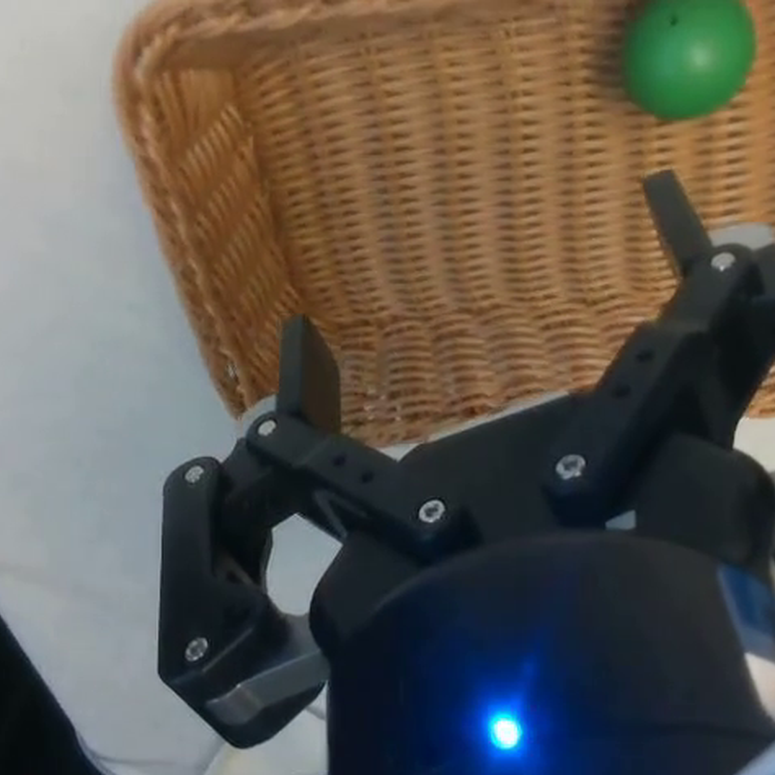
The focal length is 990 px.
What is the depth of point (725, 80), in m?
0.323
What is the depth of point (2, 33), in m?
0.389
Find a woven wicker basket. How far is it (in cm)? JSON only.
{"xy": [407, 172], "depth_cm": 39.7}
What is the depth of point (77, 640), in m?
0.648
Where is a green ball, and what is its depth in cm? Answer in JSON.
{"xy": [689, 56], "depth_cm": 31.8}
